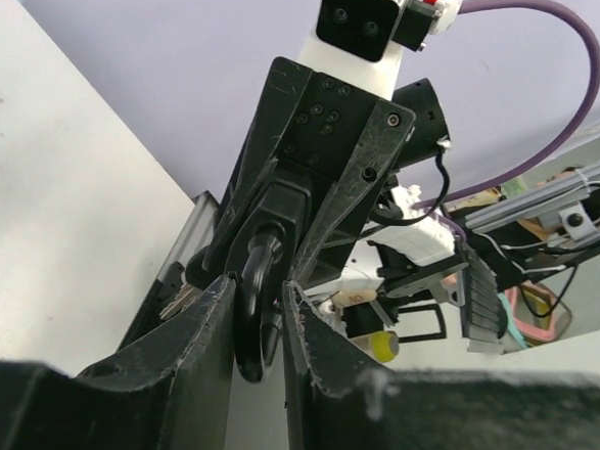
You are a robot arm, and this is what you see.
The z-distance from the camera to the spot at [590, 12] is 69.7cm.
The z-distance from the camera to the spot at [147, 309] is 61.7cm.
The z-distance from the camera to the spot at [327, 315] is 119.0cm.
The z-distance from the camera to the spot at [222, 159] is 83.6cm.
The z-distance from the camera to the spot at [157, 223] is 72.4cm.
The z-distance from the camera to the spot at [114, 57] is 73.5cm.
